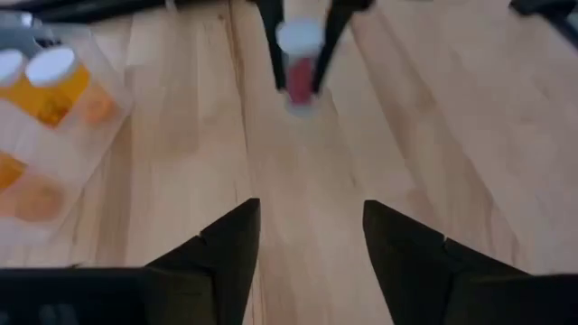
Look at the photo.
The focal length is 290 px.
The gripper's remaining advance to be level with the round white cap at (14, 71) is 0.183 m.
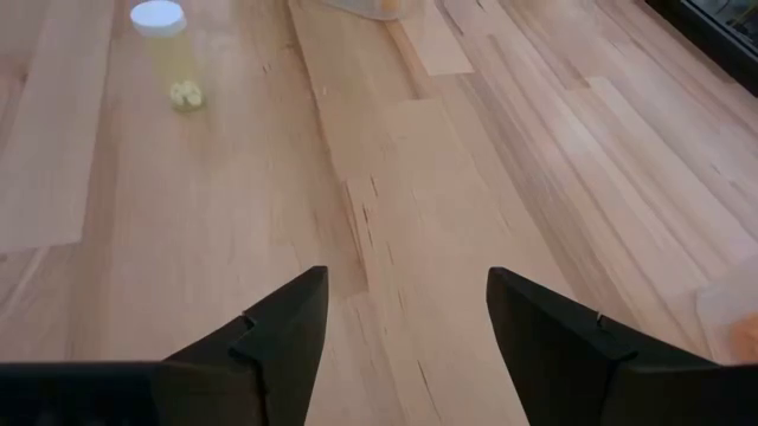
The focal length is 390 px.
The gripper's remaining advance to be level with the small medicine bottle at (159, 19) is 0.138 m.
